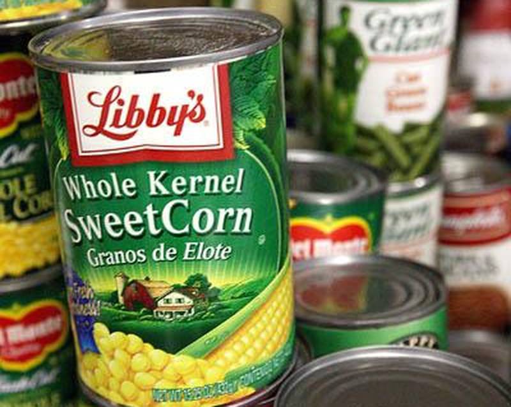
From where the picture was taken, the red and white label located at column 149, row 117 is about 412 mm away.
Between the can lid located at column 155, row 39 and the spot at pixel column 356, row 177, the one that comes first in depth is the can lid located at column 155, row 39.
Seen from the camera, the can rim located at column 145, row 18 lies at a depth of 468 mm.
The camera is separated from the spot at pixel column 284, row 328 by 455 mm.
Comparing how far the spot at pixel column 366, row 10 and the spot at pixel column 144, row 140 are from the camera, the farther is the spot at pixel column 366, row 10.
